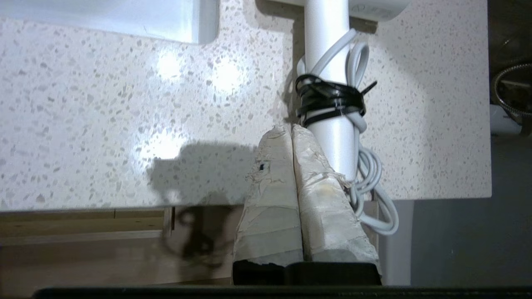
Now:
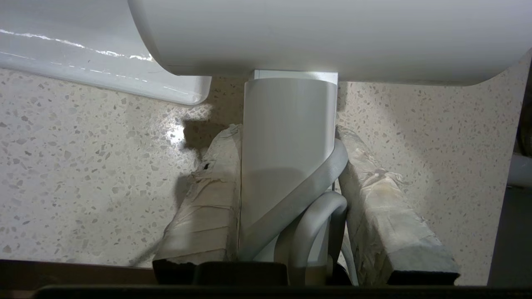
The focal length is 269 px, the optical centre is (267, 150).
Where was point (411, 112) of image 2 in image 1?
[398, 39]
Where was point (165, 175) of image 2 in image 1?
[187, 112]
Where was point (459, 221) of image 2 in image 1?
[457, 135]
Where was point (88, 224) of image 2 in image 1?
[118, 167]
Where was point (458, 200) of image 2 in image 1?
[452, 116]
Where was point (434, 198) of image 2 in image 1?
[432, 116]
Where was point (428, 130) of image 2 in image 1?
[415, 54]
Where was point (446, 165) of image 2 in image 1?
[436, 86]
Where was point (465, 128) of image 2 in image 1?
[445, 51]
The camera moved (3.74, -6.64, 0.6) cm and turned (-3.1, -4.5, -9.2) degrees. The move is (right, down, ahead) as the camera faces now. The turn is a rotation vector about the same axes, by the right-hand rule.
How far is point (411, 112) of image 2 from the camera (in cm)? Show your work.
Match in image 1: (398, 39)
Lens distortion: small
With the camera's turn undone = (398, 39) rotated by (3.1, 4.5, 9.2) degrees = (447, 42)
Disparity in y = 42 − 112 = -70 px
Pixels from centre = 42 − 150 = -108 px
Depth = (focal length × move down − pixels from centre × move ahead) / disparity = (269 × (-6.64) − (-108) × 0.6) / (-70) = (-1786.16 − (-64.8)) / (-70) = -1721.36 / (-70) = 24.6 cm
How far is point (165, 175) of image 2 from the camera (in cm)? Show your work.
Match in image 1: (187, 112)
Lens distortion: small
With the camera's turn undone = (187, 112) rotated by (3.1, 4.5, 9.2) degrees = (217, 87)
Disparity in y = 87 − 175 = -88 px
Pixels from centre = 87 − 150 = -63 px
Depth = (focal length × move down − pixels from centre × move ahead) / disparity = (269 × (-6.64) − (-63) × 0.6) / (-88) = (-1786.16 − (-37.8)) / (-88) = -1748.36 / (-88) = 19.9 cm
